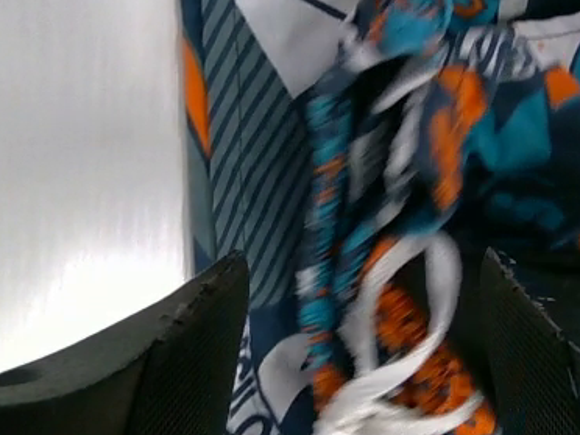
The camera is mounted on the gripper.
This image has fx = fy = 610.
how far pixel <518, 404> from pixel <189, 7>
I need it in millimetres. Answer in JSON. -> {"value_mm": 129}
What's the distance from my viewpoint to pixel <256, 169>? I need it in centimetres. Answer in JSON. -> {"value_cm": 18.2}
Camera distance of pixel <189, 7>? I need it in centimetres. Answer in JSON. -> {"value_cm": 16.9}
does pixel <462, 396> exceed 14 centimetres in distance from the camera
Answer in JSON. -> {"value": true}
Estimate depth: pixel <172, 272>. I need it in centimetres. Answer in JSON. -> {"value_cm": 19.7}
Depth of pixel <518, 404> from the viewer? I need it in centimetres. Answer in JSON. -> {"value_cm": 11.1}
